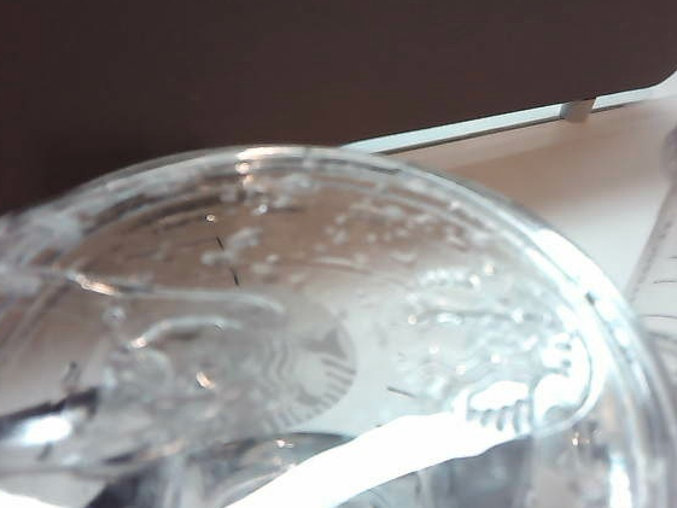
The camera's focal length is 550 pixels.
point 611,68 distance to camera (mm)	419
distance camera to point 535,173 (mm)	394
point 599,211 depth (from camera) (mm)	364
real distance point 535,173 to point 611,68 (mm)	113
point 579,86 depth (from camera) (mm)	420
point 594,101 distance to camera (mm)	448
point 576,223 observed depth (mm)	353
